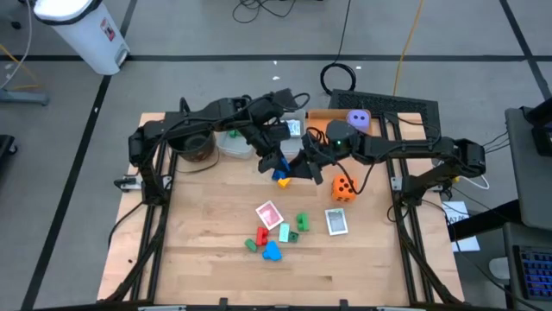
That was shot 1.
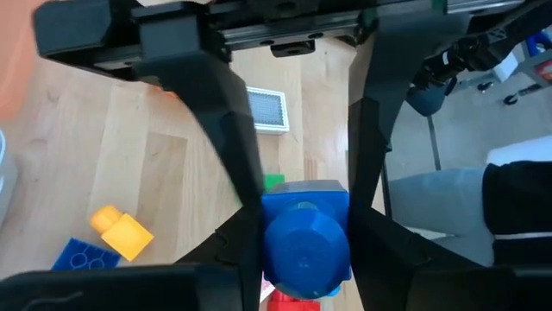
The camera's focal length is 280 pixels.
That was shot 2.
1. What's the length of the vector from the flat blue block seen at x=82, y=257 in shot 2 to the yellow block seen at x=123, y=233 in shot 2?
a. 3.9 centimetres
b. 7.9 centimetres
a. 3.9 centimetres
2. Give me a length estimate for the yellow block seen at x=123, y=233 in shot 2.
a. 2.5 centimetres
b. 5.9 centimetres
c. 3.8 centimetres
b. 5.9 centimetres
